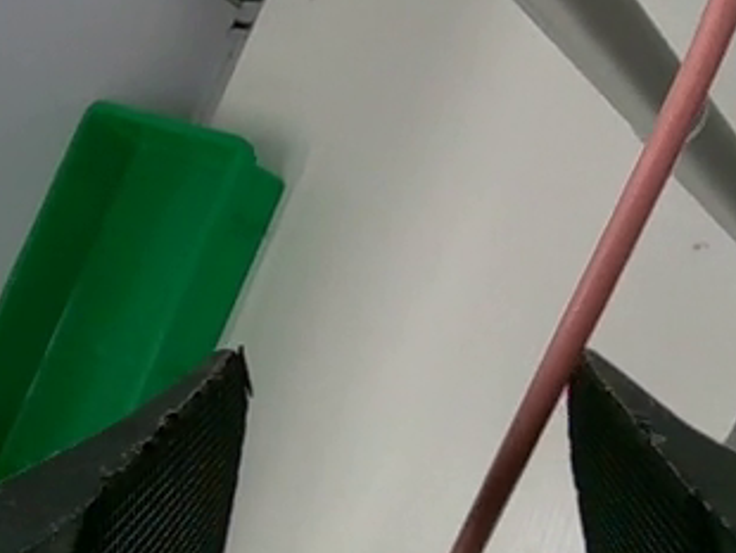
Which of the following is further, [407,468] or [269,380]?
[269,380]

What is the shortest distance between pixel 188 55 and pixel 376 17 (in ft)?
0.842

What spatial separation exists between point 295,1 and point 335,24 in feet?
0.224

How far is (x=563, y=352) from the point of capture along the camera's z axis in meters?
0.141

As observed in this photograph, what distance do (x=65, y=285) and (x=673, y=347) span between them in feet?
1.925

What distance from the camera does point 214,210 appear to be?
700 mm

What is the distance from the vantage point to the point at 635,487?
10.6cm

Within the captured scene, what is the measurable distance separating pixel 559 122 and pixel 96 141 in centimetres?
46.0

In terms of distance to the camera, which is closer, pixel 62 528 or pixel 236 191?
pixel 62 528

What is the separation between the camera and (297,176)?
0.744 m

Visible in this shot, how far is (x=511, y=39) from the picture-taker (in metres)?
0.643

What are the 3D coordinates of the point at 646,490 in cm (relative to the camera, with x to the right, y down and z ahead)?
(3.0, 2.3, 10.0)

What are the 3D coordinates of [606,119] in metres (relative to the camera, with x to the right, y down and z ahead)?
(0.150, -0.098, 0.573)

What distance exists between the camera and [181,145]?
0.808 m

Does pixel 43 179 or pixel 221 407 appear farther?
pixel 43 179

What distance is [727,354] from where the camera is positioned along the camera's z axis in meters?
0.483

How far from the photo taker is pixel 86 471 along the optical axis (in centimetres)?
9.7
